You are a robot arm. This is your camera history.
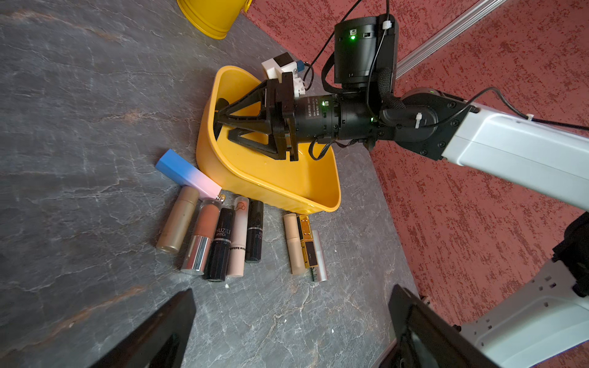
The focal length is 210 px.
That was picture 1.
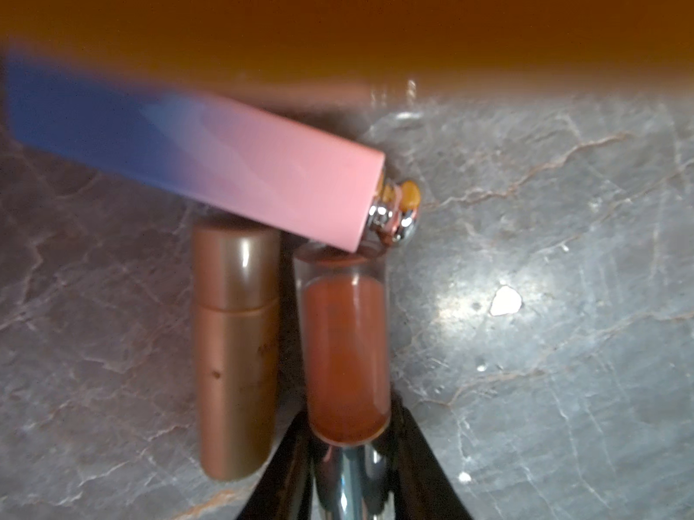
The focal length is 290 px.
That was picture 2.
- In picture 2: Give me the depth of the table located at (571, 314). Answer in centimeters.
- 8.5 cm
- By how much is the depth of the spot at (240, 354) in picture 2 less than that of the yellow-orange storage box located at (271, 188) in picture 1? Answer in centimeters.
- 18.5 cm
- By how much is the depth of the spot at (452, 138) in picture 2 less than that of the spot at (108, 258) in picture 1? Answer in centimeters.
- 10.3 cm
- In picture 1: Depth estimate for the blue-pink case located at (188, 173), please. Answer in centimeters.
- 23.3 cm
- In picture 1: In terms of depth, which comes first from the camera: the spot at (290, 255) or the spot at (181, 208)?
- the spot at (181, 208)
